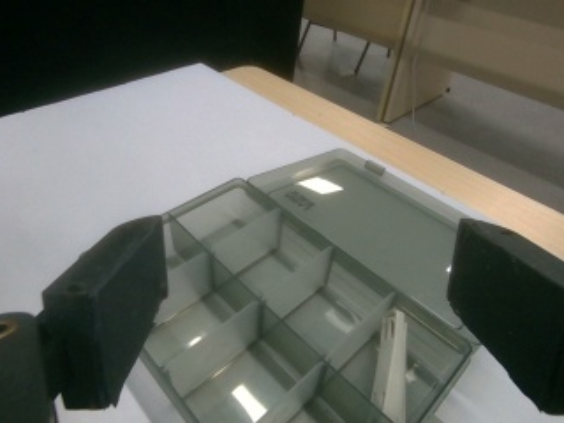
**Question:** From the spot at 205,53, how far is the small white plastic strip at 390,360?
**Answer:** That's roughly 1027 millimetres.

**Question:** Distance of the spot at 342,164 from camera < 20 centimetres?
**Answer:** no

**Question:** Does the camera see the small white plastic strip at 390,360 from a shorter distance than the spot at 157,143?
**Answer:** yes

